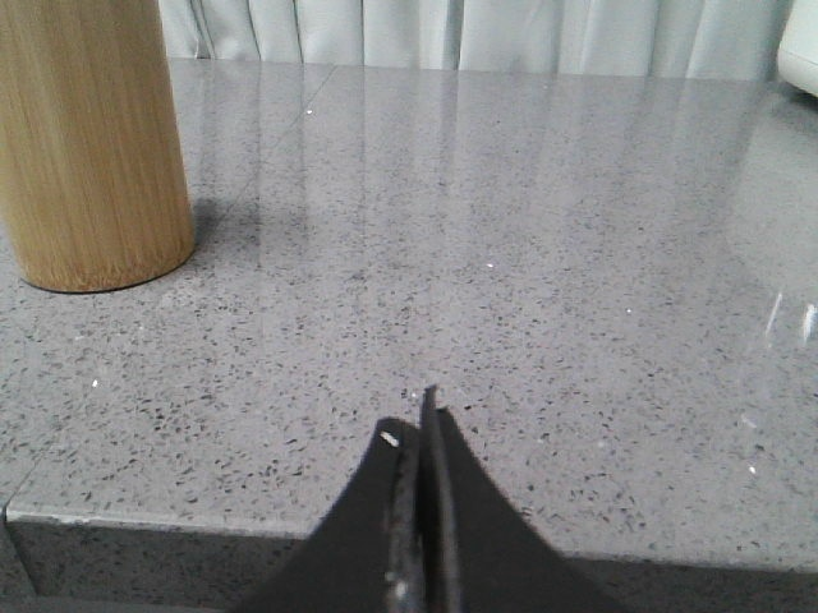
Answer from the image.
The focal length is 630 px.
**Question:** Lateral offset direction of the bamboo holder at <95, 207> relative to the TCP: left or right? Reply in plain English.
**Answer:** With the gripper as reference, the bamboo holder at <95, 207> sits to the left.

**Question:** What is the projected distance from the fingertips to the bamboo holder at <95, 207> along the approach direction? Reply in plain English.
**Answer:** Along where the gripper points, the separation between its tips and the bamboo holder at <95, 207> is 160 mm.

